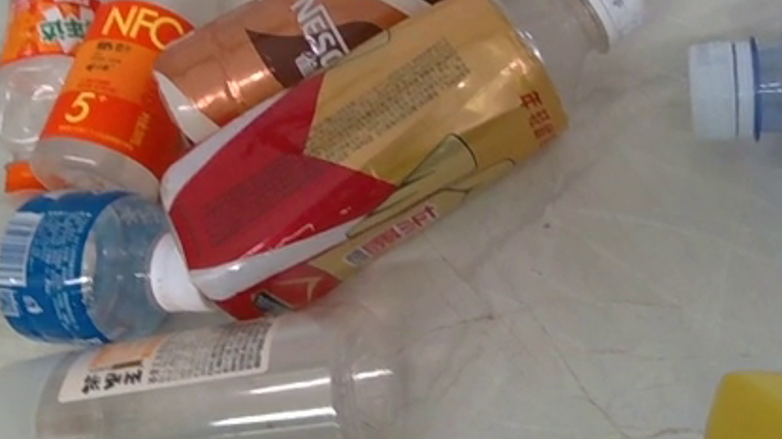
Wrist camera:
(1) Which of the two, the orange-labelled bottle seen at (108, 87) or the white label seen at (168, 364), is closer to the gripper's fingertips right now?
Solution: the white label
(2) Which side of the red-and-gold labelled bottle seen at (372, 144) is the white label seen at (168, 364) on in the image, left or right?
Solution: left
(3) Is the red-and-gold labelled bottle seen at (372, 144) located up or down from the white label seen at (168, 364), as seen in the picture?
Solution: up
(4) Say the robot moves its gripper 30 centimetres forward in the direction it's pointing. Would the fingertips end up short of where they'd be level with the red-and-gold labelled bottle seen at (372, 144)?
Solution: nope
